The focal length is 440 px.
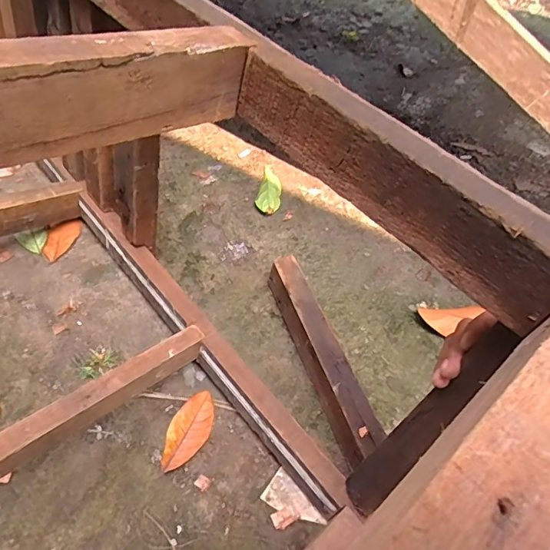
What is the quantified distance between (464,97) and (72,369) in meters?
1.152

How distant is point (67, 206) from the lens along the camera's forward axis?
2.596ft

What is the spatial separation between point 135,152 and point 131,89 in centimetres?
31.0

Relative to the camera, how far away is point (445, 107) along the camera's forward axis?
117.0cm

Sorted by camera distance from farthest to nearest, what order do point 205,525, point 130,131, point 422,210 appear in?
point 205,525
point 130,131
point 422,210

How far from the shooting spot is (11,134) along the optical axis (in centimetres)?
27.5

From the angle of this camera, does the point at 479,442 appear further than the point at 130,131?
No

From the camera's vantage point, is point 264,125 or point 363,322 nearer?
point 264,125

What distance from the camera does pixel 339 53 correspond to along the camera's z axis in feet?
4.236

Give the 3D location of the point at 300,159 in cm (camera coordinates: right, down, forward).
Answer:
(2.1, -9.4, 35.9)

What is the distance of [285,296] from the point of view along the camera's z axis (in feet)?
2.353

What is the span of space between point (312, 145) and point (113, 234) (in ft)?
1.660

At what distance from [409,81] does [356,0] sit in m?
0.560

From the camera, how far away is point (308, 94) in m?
0.328

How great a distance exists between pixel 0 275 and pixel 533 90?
2.796 ft

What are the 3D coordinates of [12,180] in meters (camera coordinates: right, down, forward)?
(-0.541, -0.196, 0.906)

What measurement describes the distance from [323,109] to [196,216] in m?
0.589

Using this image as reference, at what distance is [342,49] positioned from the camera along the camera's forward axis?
1302 mm

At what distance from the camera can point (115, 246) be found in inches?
29.32

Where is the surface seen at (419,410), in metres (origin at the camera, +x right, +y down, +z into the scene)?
(0.134, 0.125, 0.406)

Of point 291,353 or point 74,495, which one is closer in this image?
point 74,495

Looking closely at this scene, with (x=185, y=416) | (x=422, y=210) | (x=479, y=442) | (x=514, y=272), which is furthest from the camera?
(x=185, y=416)

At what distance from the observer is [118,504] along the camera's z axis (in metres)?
0.561
